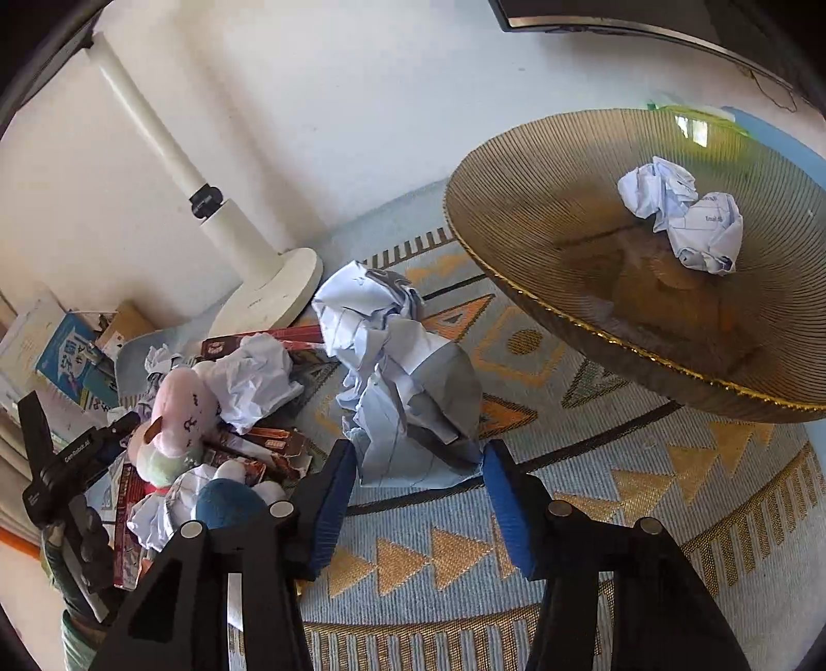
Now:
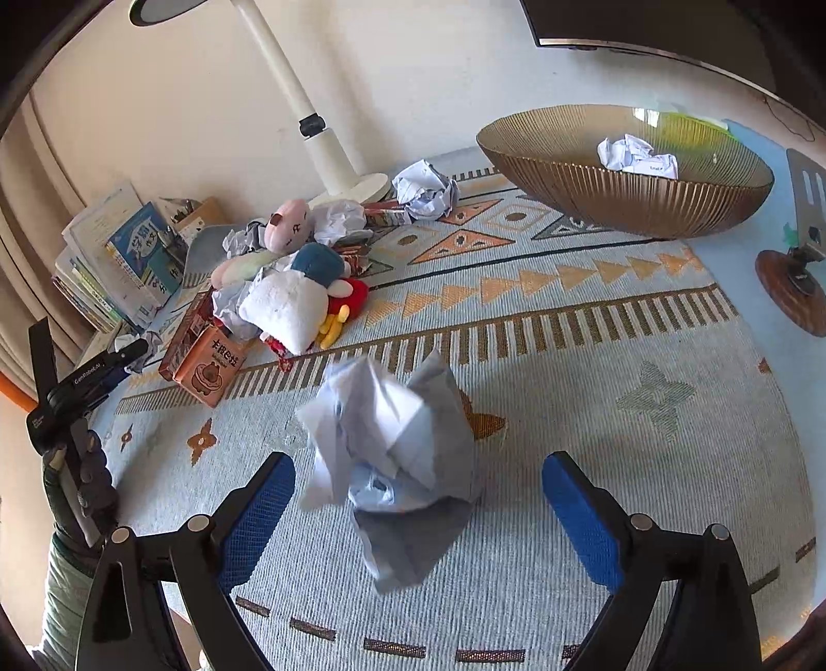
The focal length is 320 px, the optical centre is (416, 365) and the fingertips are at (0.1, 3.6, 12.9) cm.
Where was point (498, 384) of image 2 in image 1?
out of view
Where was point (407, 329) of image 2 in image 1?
[392, 616]
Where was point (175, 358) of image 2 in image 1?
[126, 572]
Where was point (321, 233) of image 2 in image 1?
[229, 414]
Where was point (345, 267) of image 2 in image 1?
[272, 494]
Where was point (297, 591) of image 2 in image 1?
out of view
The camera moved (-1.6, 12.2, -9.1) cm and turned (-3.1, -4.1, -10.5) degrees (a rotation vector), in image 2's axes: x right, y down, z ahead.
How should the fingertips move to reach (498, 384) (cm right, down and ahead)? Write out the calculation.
Same point in image 1: out of view, so can't triangulate
Estimated depth ≈ 15.6 cm
Right of the camera = (x − centre x) × depth / focal length = (498 − 416) × 15.6 / 320 = 4.0 cm
Down from the camera = (y − centre y) × depth / focal length = (384 − 365) × 15.6 / 320 = 0.9 cm
Offset = (right, down, depth) − fingertips = (4.0, 0.9, 15.6) − (0.1, 3.6, 12.9) = (3.9, -2.7, 2.7) cm
Between the fingers? no
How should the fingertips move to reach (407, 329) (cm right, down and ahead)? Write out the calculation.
Same point in image 1: (392, 616)
Lens distortion: too large to triangulate
Estimated depth ≈ 20.3 cm
Right of the camera = (x − centre x) × depth / focal length = (407 − 416) × 20.3 / 320 = -0.6 cm
Down from the camera = (y − centre y) × depth / focal length = (329 − 365) × 20.3 / 320 = -2.3 cm
Offset = (right, down, depth) − fingertips = (-0.6, -2.3, 20.3) − (0.1, 3.6, 12.9) = (-0.7, -5.9, 7.4) cm
Between the fingers? no
